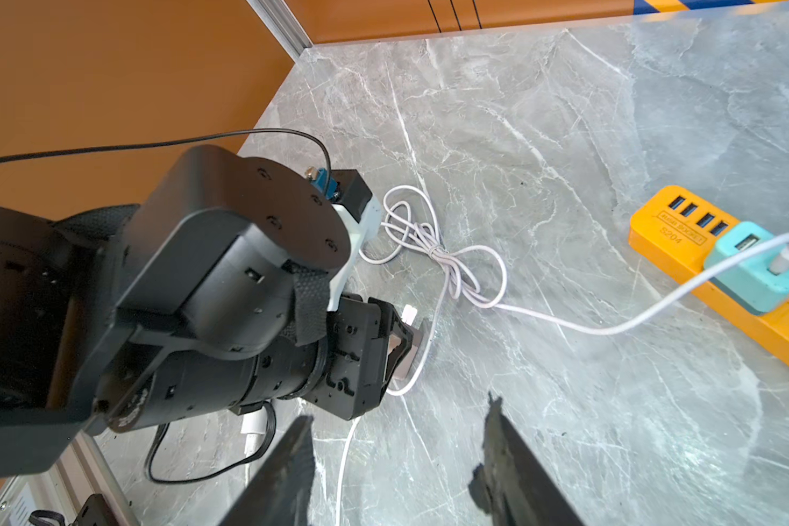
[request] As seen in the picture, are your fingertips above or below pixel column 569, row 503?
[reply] above
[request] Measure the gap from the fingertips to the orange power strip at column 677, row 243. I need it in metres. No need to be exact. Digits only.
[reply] 0.27
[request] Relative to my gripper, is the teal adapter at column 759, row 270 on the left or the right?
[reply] right
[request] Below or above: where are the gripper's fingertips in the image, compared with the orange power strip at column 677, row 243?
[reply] below
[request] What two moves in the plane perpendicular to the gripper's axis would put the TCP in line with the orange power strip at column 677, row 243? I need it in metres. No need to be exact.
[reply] right by 0.20; down by 0.04
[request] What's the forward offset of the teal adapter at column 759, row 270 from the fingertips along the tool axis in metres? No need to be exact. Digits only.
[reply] 0.11
